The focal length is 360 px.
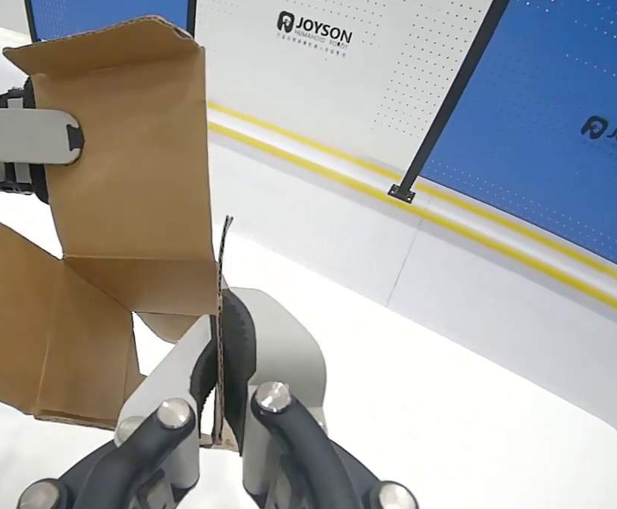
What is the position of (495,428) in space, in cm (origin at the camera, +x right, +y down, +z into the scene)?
(22.4, 21.1, 46.0)

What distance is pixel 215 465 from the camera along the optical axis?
0.33 meters

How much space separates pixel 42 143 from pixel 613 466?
65.7 centimetres

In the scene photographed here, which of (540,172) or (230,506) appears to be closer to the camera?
(230,506)

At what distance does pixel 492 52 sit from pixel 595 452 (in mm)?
1612

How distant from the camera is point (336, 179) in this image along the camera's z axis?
6.726 feet

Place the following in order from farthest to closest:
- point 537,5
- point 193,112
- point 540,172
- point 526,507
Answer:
point 540,172 → point 537,5 → point 526,507 → point 193,112

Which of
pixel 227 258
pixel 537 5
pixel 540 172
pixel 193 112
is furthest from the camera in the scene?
pixel 540 172

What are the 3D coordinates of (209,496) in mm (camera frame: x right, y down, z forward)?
(-92, 230, 310)

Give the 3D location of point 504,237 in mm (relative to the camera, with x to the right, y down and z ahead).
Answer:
(919, -67, 1931)

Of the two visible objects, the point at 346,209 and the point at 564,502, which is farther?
the point at 346,209

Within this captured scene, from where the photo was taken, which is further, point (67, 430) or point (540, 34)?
point (540, 34)

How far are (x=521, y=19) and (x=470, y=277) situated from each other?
104.3 cm

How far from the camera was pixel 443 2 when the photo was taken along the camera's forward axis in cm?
160.5

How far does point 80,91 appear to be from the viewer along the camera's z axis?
0.14 m

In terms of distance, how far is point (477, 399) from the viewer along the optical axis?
19.09 inches

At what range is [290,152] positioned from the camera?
2065 millimetres

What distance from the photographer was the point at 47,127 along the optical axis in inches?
5.37

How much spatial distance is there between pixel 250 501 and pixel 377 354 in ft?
0.81

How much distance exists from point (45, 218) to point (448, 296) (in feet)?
5.17

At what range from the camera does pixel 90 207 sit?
0.15m

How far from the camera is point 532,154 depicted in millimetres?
1792

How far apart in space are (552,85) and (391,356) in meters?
1.64
